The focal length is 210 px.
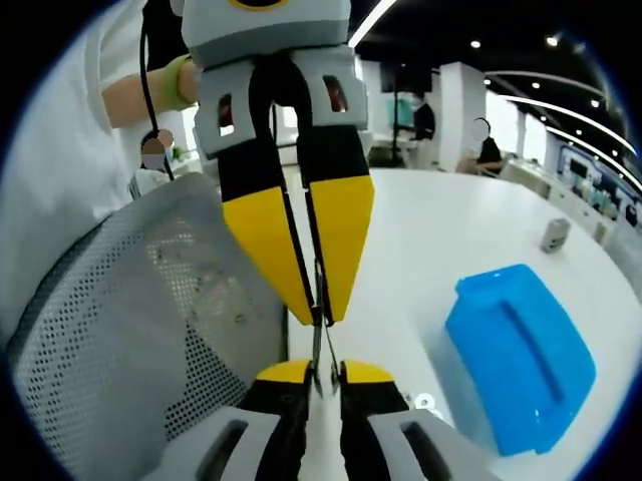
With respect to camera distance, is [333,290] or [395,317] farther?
[395,317]

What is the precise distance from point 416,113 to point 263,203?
2.567 m

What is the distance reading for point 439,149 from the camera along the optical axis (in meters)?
3.404

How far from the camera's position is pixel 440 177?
617 mm

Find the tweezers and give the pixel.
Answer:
(319, 346)

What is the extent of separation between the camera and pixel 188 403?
0.346 ft

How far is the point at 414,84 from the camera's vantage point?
118.5cm

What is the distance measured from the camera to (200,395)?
4.63 inches

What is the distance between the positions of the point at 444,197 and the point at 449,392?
0.464 meters

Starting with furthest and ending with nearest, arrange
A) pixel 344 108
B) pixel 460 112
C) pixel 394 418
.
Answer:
1. pixel 460 112
2. pixel 344 108
3. pixel 394 418

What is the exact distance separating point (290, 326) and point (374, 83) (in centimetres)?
442.2

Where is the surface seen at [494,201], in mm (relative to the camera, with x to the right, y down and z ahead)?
(492, -158, 455)

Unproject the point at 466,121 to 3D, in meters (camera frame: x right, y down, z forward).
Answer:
(2.431, -2.292, 2.450)

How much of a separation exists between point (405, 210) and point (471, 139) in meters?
3.850

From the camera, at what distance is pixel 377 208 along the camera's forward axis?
0.397 metres

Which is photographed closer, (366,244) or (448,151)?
(366,244)

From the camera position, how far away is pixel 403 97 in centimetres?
133.8

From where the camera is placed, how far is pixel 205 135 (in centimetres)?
6.4
